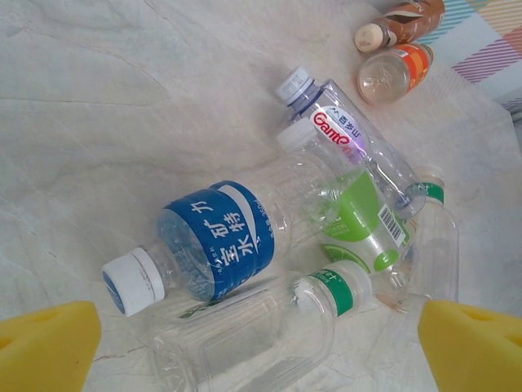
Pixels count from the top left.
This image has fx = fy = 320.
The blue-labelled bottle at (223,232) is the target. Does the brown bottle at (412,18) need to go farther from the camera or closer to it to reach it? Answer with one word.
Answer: Closer.
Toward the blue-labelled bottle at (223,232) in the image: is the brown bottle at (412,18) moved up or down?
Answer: Down.
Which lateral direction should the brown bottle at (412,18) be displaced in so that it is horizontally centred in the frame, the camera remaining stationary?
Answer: Left.
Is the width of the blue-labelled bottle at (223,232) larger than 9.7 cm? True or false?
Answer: False.
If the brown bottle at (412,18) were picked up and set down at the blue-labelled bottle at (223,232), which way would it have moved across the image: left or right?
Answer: Left.
